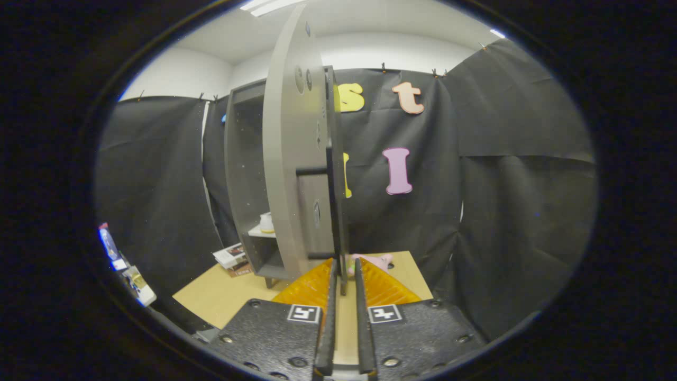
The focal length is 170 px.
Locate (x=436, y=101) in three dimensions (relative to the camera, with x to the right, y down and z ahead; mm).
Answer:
(586, -694, 822)

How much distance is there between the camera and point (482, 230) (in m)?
0.707

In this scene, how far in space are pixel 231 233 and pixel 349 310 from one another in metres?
0.998

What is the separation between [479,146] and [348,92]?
0.848 metres

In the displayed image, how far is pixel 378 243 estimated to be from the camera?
104.9 cm

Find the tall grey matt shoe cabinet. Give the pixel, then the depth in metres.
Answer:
(246,174), 0.587 metres

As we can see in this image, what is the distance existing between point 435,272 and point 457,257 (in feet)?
0.762

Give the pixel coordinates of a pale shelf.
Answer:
(259, 232)

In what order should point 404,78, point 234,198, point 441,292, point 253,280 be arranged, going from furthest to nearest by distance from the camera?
1. point 441,292
2. point 404,78
3. point 253,280
4. point 234,198

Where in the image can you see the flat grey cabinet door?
[293, 159]

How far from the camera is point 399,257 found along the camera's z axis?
2.746 ft

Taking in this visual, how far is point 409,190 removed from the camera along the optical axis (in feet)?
3.115

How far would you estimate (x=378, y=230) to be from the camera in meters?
1.029

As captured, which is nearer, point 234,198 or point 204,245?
point 234,198

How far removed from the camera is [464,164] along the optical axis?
831mm

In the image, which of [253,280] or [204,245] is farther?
[204,245]

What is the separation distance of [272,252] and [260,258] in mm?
97

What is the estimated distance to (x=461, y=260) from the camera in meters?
0.869

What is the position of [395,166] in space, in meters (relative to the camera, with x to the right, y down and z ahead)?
(0.291, -0.200, 0.934)

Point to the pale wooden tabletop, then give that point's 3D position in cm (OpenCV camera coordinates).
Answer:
[222,296], at (-53.6, 50.1, 49.1)

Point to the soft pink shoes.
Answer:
(373, 261)

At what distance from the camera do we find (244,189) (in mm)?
574
